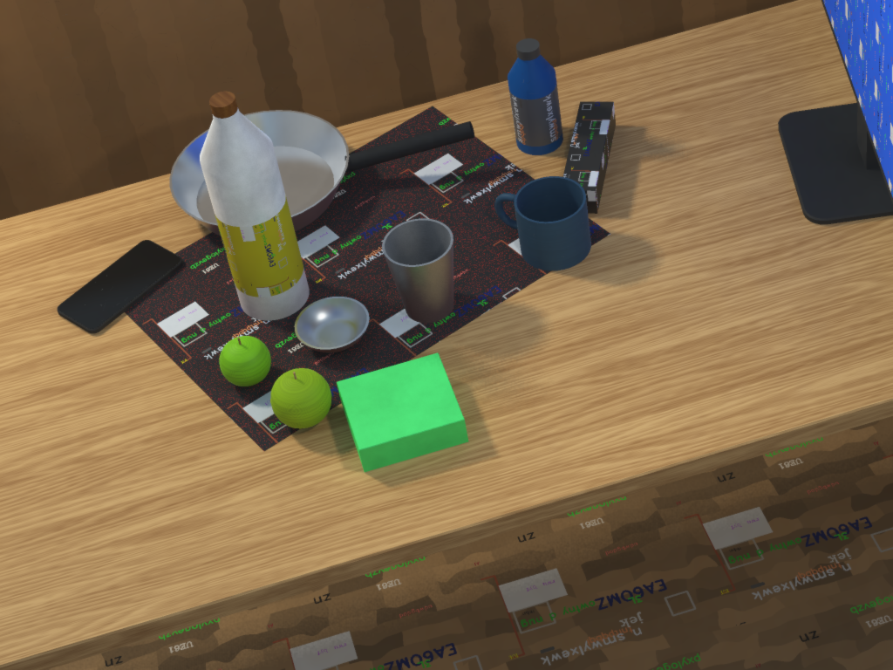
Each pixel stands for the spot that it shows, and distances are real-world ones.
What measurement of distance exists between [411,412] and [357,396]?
0.234 feet

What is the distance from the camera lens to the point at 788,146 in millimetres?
2506

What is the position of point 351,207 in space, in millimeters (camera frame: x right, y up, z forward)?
(-124, 167, 2552)

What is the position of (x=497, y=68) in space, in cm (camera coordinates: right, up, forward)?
(7.8, 40.7, 297.7)

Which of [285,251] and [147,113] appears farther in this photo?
[147,113]

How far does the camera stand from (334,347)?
2.329m

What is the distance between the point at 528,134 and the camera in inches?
100.63

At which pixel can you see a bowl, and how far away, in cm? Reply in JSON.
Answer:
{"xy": [331, 324], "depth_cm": 239.1}

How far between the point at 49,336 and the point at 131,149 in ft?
1.724

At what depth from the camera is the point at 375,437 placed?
2.198 metres

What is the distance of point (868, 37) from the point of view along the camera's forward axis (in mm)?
2265

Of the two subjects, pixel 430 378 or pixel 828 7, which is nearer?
pixel 430 378

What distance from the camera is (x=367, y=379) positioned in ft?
7.436

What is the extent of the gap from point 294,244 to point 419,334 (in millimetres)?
187

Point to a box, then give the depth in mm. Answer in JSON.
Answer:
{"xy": [402, 412], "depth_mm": 2221}

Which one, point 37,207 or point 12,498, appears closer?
point 12,498

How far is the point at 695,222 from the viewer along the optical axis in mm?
2441

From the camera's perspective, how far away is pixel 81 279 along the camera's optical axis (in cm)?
252.1

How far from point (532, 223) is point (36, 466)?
0.658m
